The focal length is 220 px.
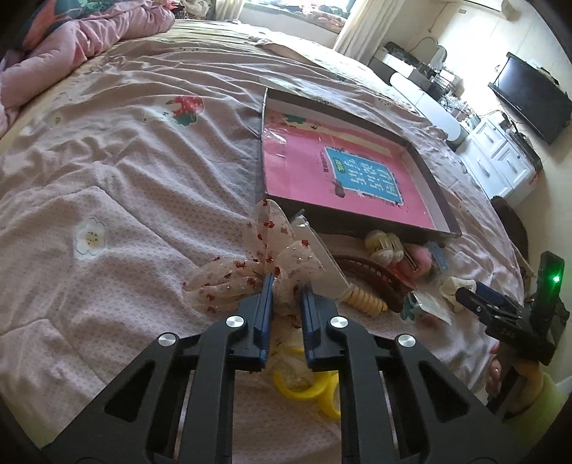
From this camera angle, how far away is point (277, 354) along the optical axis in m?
0.124

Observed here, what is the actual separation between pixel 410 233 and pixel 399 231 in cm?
1.9

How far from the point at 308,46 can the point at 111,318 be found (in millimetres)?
1498

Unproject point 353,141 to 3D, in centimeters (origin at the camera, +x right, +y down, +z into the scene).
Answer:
(11.7, -14.9, 34.7)

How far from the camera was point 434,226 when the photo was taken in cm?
30.1

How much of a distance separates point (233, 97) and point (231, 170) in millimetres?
172

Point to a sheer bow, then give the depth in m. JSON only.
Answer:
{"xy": [266, 264], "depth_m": 0.131}

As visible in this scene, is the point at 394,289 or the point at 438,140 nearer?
the point at 394,289

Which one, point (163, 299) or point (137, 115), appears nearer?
point (163, 299)

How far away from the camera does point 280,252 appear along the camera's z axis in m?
0.129

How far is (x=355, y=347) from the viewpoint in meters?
0.061

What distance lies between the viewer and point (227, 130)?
0.806 ft

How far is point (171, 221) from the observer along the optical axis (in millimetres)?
156

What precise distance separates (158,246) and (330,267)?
0.387 ft

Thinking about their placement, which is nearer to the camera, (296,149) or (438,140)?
(296,149)

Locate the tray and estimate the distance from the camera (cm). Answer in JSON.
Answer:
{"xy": [434, 195], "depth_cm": 31.6}

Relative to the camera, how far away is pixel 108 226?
12.9cm

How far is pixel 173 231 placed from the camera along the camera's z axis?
0.499ft

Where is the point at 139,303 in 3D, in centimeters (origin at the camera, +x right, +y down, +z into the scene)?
(-9.3, 4.8, 11.2)
